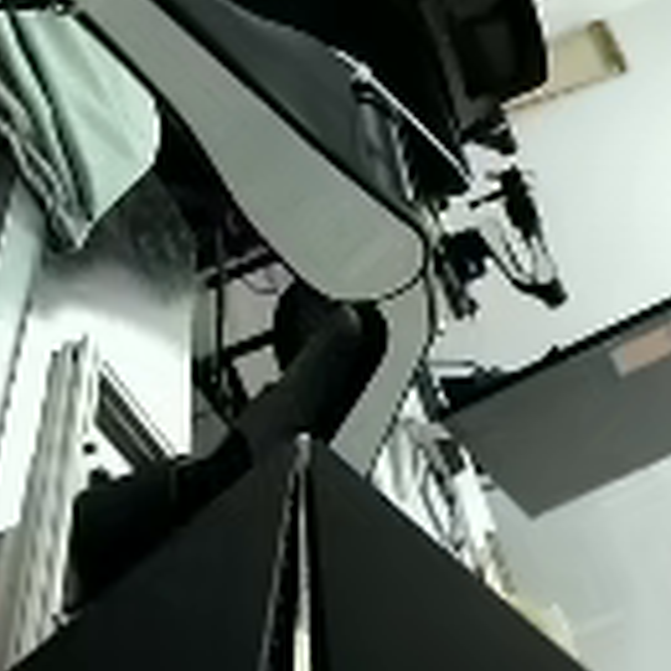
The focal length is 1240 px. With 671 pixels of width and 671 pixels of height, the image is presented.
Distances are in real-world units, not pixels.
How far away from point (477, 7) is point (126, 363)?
82.9cm

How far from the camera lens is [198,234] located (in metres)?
1.837

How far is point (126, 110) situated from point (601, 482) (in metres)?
1.304

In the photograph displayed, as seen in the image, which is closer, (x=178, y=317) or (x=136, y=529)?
(x=136, y=529)

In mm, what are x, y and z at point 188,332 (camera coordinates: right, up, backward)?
(-138, 2, -1159)

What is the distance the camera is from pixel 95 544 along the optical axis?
2.464ft

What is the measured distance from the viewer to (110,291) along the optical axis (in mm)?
1014

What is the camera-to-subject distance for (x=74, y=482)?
789 millimetres

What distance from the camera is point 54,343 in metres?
0.882

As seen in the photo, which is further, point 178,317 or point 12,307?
point 178,317

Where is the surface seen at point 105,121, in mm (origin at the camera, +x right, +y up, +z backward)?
(-178, 167, -953)

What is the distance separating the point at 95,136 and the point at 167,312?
0.735 ft

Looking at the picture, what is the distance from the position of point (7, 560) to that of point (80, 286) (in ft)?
0.944

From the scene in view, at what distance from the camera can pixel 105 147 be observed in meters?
0.953

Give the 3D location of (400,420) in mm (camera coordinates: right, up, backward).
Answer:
(99, -131, -1914)

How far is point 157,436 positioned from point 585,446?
1.072m

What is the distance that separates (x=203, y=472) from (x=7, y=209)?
25.9 centimetres

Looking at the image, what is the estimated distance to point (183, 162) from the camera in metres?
1.757

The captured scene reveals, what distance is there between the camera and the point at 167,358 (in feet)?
3.557

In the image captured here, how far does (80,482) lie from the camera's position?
0.793 metres

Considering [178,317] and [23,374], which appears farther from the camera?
[178,317]
